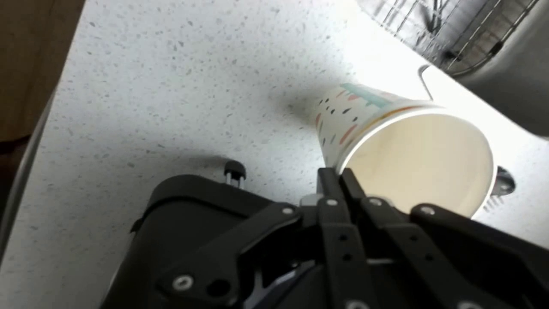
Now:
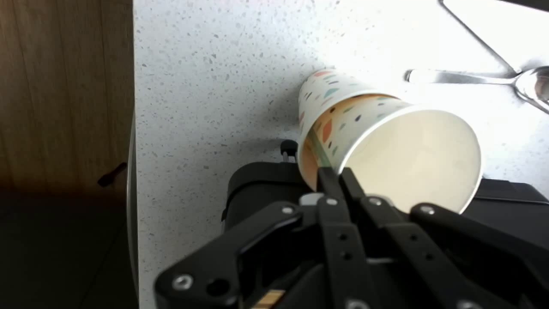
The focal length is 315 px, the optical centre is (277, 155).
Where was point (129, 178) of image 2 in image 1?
[28, 152]
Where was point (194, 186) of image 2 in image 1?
[108, 182]
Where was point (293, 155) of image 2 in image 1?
[237, 179]
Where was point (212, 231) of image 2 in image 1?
[115, 241]
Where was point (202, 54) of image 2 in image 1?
[167, 37]
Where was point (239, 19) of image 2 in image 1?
[222, 15]
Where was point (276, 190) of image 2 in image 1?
[208, 214]
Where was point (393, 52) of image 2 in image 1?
hidden
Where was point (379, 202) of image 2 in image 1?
on the gripper
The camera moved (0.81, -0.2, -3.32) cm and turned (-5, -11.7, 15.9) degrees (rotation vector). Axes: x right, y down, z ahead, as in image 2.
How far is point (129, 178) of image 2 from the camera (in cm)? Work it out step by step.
Match in image 1: (28, 152)
Lens distortion: small
Without the rotation = (28, 152) rotated by (5, 11.7, -15.9) degrees = (123, 178)
Disparity in x = 123 - 129 = -6 px, too small to triangulate
Estimated depth ≈ 41.7 cm
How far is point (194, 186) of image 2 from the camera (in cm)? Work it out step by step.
Match in image 1: (108, 182)
Lens distortion: small
Without the rotation = (108, 182) rotated by (5, 11.7, -15.9) degrees = (193, 187)
Disparity in x = 193 - 194 = -1 px, too small to triangulate
Estimated depth ≈ 35.1 cm
